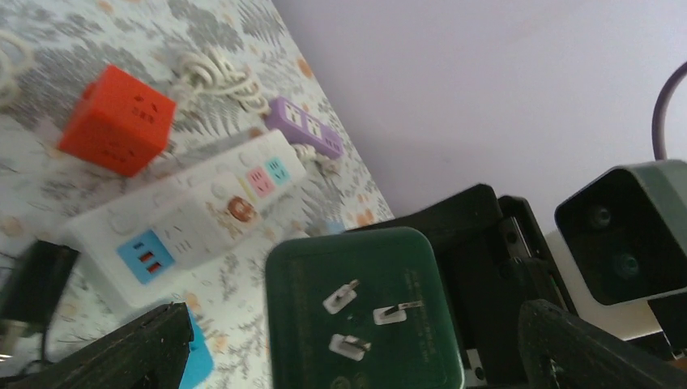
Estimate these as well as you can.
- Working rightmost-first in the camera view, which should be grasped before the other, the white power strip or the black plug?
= the white power strip
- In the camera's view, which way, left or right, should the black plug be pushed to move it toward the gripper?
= right
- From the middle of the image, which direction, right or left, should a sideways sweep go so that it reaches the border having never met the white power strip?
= right
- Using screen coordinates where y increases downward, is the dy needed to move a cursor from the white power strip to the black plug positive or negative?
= positive
